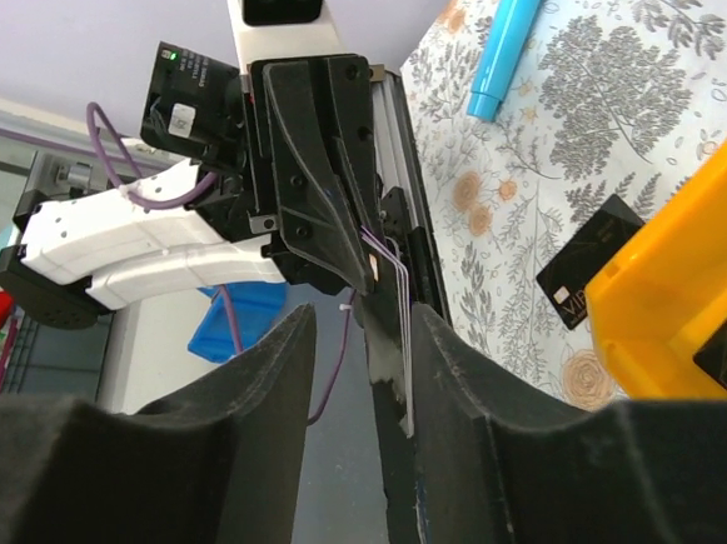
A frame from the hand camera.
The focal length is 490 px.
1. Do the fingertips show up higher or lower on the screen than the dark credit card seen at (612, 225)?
Lower.
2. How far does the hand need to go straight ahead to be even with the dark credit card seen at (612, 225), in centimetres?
14 centimetres.
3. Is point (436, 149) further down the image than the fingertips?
No.
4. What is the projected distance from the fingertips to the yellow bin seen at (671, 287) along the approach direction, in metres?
0.06 metres.
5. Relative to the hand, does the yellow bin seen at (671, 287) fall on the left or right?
Right.
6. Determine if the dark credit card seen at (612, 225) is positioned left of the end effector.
No.
